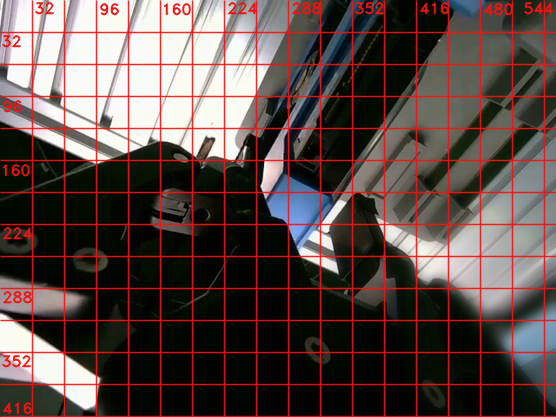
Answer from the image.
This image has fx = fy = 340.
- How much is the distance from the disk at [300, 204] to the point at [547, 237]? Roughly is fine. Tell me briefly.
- Looks like 32 cm.
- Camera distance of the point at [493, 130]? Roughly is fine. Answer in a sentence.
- It's about 27 cm away.
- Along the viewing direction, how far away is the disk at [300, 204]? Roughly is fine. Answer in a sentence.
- Its depth is about 13 cm.
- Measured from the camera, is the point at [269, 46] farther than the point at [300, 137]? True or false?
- True
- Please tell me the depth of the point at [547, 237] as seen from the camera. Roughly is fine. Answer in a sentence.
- I'd estimate 33 cm.
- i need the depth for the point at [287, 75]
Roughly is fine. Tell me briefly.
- Roughly 25 cm from the viewpoint.
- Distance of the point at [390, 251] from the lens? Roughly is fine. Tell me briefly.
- 12 cm.
